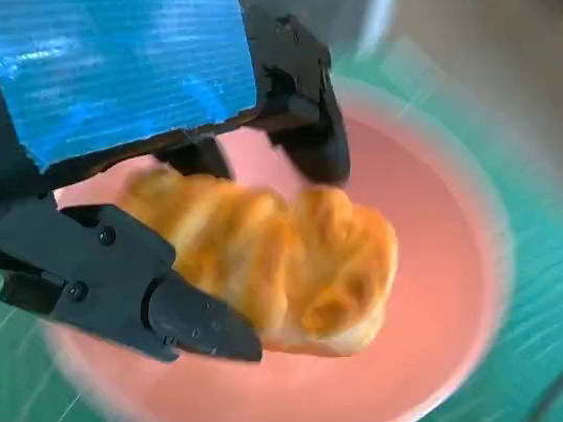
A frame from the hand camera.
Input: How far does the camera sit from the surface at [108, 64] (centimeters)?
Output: Looks like 5.9 cm.
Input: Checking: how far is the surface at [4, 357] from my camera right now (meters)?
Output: That's 0.221 m.
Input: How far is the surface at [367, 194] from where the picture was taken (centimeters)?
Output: Its depth is about 24.3 cm.
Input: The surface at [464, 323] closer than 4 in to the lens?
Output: no
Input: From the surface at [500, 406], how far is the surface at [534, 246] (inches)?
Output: It comes to 5.3 in.
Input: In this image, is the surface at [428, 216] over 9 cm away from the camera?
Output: yes
